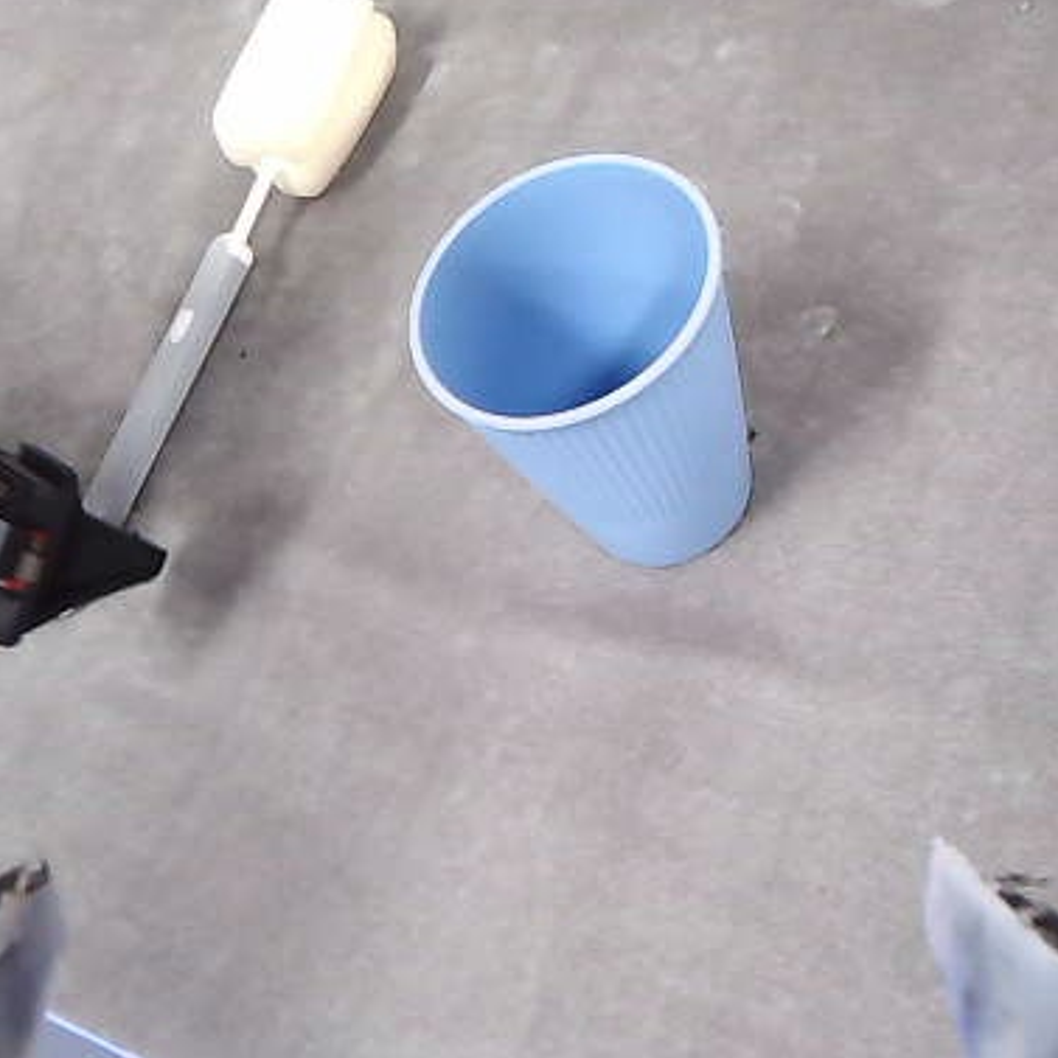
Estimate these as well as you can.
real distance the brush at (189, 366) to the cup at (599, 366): 0.193 meters.
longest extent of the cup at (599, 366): 0.113 meters.
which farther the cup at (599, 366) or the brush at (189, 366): The brush.
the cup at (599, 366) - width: 0.080 meters.
